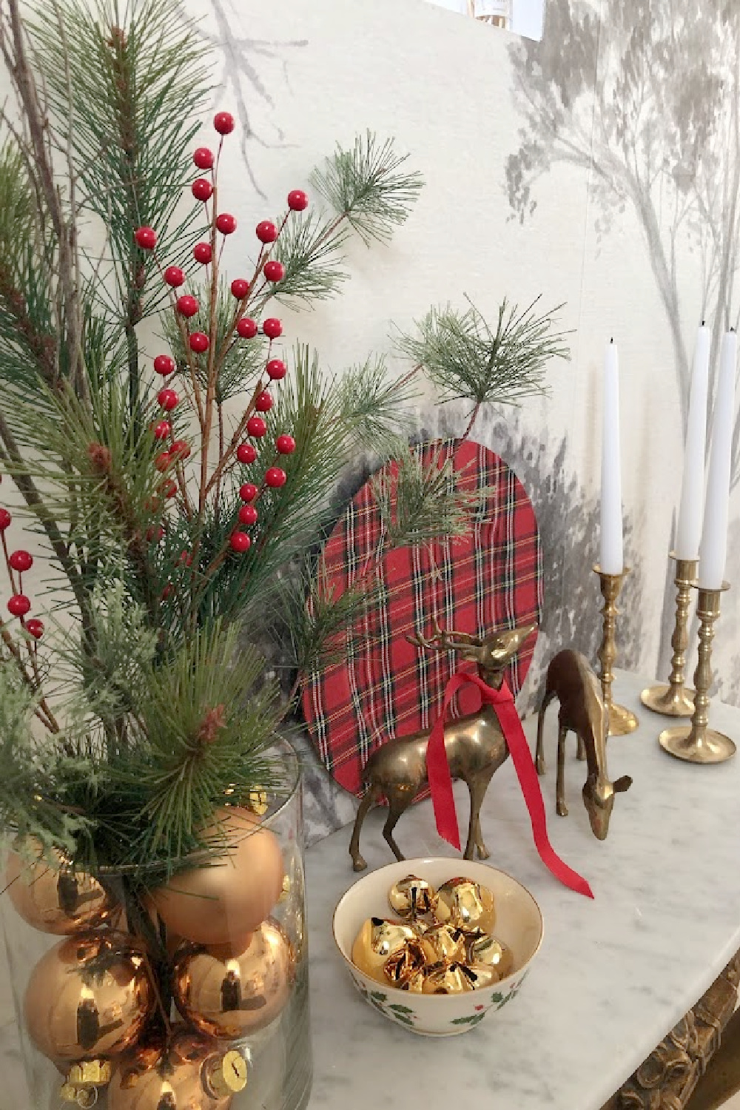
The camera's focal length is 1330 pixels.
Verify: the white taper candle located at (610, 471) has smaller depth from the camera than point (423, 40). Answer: No
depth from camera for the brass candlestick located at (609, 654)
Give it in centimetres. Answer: Approximately 118.4 centimetres
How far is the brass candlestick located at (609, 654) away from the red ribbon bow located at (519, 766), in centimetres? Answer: Approximately 26.9 centimetres
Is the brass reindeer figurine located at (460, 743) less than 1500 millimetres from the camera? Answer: Yes
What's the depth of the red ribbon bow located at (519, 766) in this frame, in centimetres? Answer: Approximately 94.6 centimetres
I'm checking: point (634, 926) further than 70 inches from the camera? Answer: No
